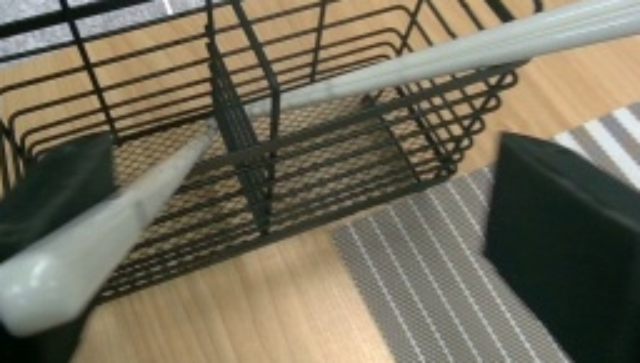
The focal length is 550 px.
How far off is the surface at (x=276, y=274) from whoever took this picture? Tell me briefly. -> Roughly 28.8 cm.
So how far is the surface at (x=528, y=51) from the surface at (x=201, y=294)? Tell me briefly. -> ~18.9 cm
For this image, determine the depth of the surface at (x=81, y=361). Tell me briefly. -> About 25.9 cm.
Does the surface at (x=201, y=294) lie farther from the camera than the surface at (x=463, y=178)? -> No.
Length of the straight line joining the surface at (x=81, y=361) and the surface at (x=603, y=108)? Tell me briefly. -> Straight line: 33.4 cm.
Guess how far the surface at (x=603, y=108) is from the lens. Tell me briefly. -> Around 35.7 cm.
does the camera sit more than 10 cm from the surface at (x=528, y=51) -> Yes.
